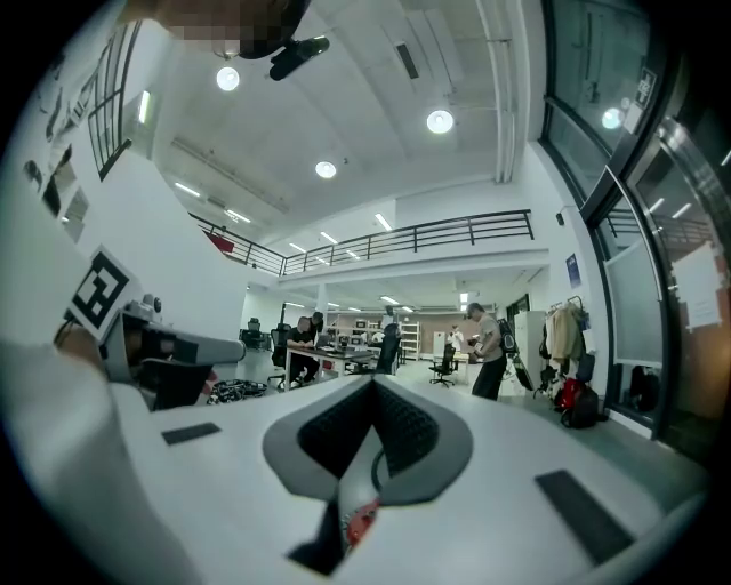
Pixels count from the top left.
- extra depth of the spot at pixel (218, 217) over the spot at pixel (496, 251): 365cm
- the spot at pixel (416, 187) to the spot at pixel (218, 217) dist: 925cm
- sensor-to-spot at pixel (416, 187) distance: 426cm
- camera-to-spot at pixel (426, 160) distance: 416cm
- depth of the spot at pixel (447, 195): 405cm
- the spot at pixel (231, 162) camera range: 422cm
- estimated depth of the spot at pixel (417, 210): 438cm
- the spot at pixel (447, 195) to the spot at pixel (426, 160) dist: 131cm
